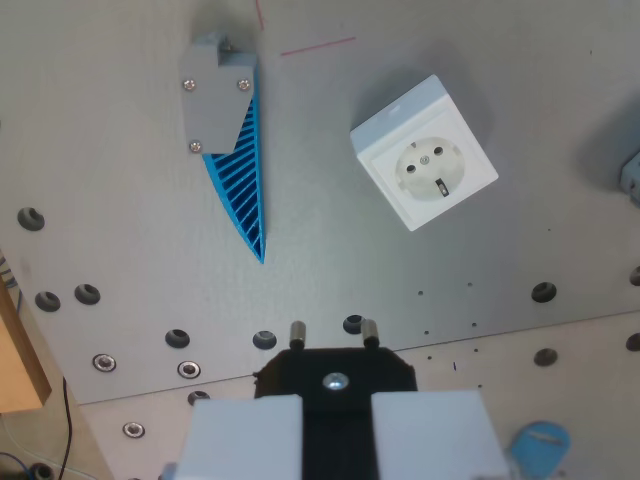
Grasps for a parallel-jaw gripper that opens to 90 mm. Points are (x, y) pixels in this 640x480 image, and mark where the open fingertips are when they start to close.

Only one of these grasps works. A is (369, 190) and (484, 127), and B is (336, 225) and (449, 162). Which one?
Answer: A

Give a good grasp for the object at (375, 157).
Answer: [[363, 187], [479, 111]]

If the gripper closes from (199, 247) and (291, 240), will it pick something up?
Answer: No

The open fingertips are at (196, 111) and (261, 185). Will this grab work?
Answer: No

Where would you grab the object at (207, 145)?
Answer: [[180, 149], [278, 149]]

